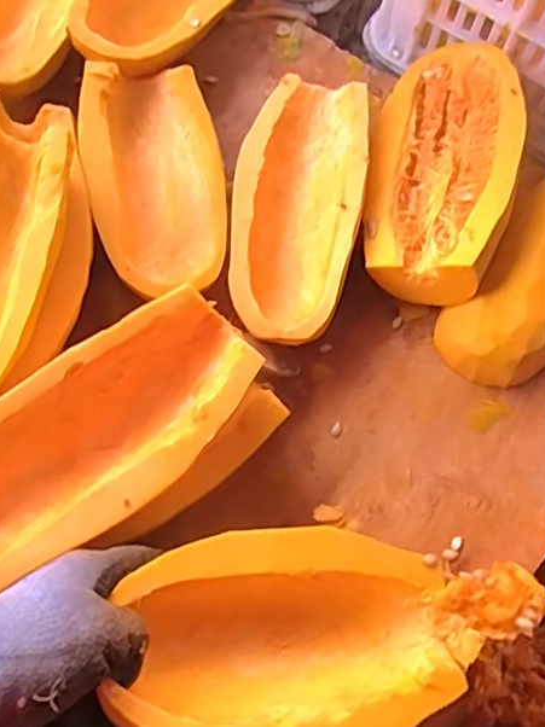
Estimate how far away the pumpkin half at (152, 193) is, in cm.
53.5
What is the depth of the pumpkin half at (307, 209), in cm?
54.3
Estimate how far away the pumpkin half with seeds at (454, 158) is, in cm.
55.0
